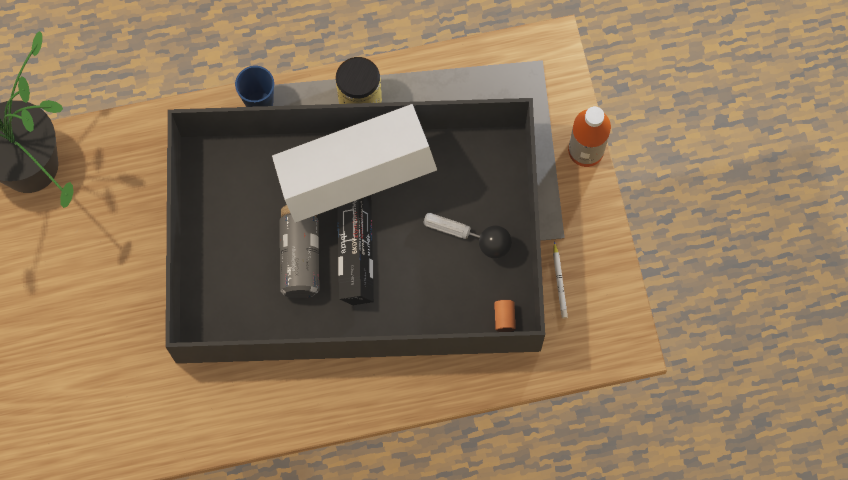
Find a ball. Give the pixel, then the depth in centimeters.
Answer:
(495, 241), 288.7 centimeters

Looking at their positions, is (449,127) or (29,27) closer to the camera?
(449,127)

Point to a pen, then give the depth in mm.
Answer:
[560,283], 2930 mm

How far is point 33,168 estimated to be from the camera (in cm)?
286.9

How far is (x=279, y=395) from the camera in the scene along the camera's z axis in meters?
2.889

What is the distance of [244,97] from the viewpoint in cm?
300.0

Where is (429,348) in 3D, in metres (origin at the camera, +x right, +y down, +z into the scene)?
(0.009, 0.175, 2.857)

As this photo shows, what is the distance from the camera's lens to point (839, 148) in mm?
3995

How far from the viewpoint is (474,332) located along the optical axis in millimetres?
2912

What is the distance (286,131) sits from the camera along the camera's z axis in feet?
9.845

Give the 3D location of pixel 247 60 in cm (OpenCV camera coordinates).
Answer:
(-40.6, -41.3, 406.2)

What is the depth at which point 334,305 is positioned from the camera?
292.6cm

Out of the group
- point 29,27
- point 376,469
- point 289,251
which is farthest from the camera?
point 29,27

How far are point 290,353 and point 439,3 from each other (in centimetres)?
146.3

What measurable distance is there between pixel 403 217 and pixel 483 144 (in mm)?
188

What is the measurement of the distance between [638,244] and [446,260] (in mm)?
1080

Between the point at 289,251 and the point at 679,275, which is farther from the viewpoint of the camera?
the point at 679,275

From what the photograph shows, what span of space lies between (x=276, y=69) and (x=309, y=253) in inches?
49.00

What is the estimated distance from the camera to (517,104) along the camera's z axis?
9.557ft
